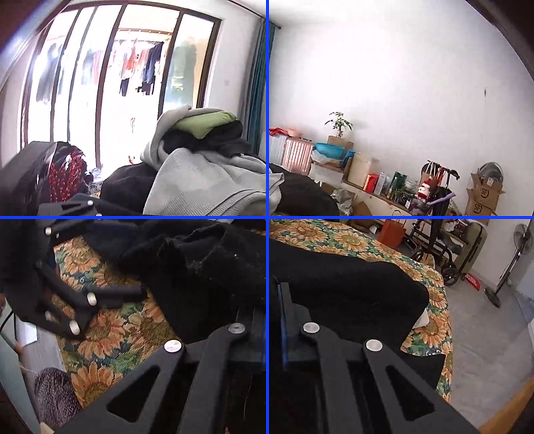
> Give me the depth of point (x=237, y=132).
Around 0.50 m
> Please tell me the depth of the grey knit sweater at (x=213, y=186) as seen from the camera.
Around 0.33 m
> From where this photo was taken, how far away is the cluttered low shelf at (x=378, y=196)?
Around 1.93 m
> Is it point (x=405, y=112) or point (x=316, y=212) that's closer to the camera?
Point (x=316, y=212)
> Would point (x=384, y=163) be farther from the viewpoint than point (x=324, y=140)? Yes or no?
No
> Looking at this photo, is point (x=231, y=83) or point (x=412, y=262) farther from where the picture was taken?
Point (x=231, y=83)
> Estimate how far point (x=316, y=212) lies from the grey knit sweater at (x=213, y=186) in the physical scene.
Around 0.26 m
